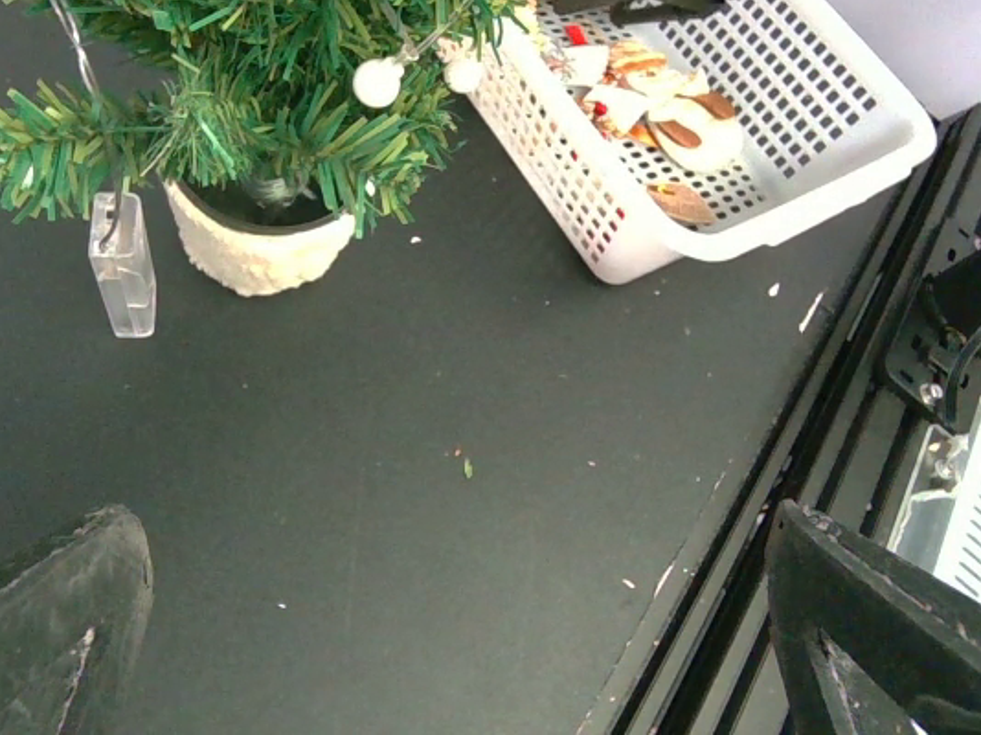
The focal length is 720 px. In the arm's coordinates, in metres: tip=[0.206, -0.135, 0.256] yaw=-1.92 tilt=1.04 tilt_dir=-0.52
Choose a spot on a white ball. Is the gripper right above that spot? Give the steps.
White ball: pixel (379, 78)
Going straight down, the gripper lands at: (296, 689)
Gap right in the image ~ -0.011 m, after correcting for the viewing angle (in raw pixels, the point is right of the landing spot)
Gap up in the image ~ 0.161 m
Image right, in the arm's axes = (cos(yaw), sin(yaw)) = (cos(-1.92), sin(-1.92)) = (-0.342, -0.940)
Image up, in the arm's axes = (-sin(yaw), cos(yaw)) = (0.940, -0.342)
Move = gap right * image right + gap up * image up = -0.011 * (-0.342, -0.940) + 0.161 * (0.940, -0.342) = (0.155, -0.045) m
New position = tip + move = (0.206, -0.135) + (0.155, -0.045) = (0.361, -0.180) m
Length of the move = sqrt(0.155**2 + (-0.045)**2) = 0.161 m
Lined up (within 0.02 m)? 0.161 >= 0.02, so no
